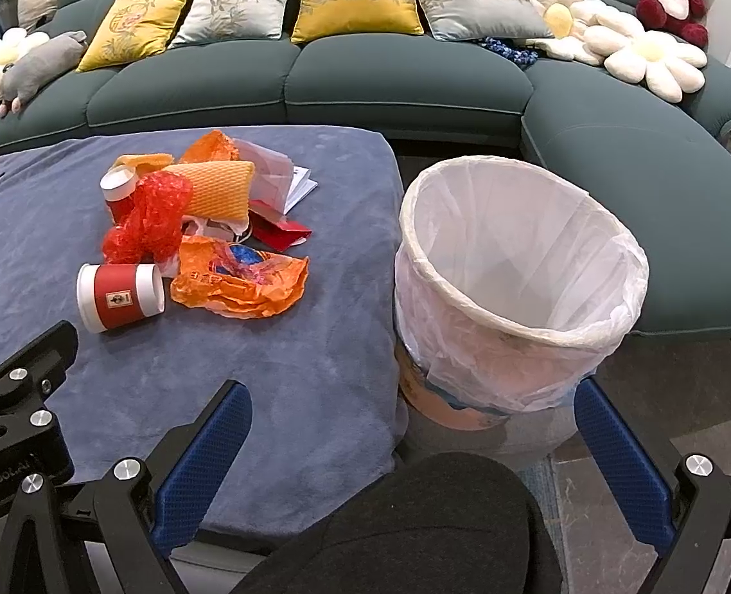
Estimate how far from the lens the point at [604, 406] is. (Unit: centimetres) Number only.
8.9

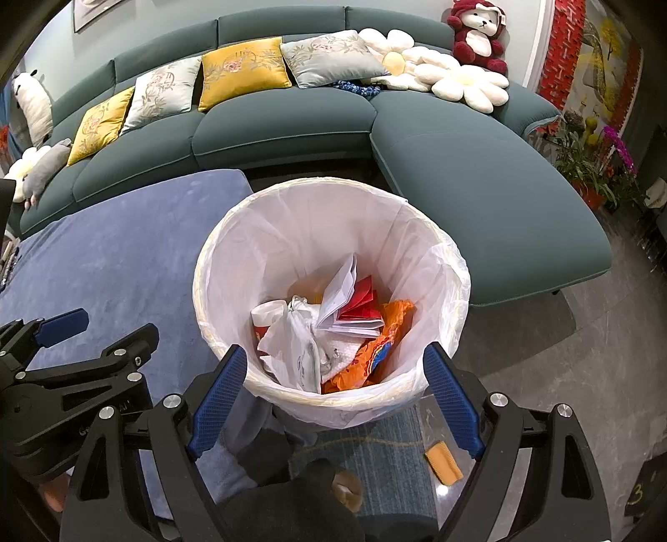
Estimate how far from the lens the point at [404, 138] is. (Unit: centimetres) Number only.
66.8

